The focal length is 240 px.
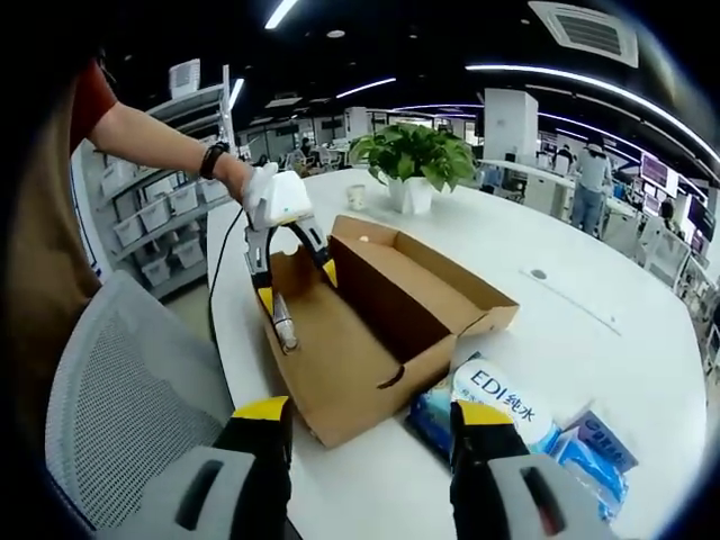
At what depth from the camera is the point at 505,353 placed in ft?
0.933

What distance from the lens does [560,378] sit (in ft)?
0.764

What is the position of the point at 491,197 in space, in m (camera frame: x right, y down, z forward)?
(0.571, -0.442, 0.962)

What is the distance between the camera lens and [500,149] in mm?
3953

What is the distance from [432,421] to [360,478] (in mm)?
91

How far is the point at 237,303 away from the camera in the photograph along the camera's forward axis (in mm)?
406

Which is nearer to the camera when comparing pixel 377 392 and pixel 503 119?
pixel 377 392

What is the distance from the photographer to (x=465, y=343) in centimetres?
30.7

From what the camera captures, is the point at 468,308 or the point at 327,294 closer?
the point at 468,308

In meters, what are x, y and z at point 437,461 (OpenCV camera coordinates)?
(0.066, 0.170, 0.184)

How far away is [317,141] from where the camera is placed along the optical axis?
18.237ft

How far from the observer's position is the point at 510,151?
380.0 centimetres

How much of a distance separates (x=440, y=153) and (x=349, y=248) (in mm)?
469

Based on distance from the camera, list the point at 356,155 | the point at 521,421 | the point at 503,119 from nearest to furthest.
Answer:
the point at 521,421 → the point at 356,155 → the point at 503,119

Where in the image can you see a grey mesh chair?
(113, 394)

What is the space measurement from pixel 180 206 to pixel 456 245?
2326 millimetres

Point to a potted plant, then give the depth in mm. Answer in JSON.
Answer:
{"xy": [411, 163], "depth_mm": 557}

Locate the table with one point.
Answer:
[585,326]

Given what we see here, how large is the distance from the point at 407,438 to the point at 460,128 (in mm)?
6960

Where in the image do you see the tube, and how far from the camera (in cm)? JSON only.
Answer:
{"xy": [280, 326], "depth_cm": 31.6}

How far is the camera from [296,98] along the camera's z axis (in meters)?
4.173
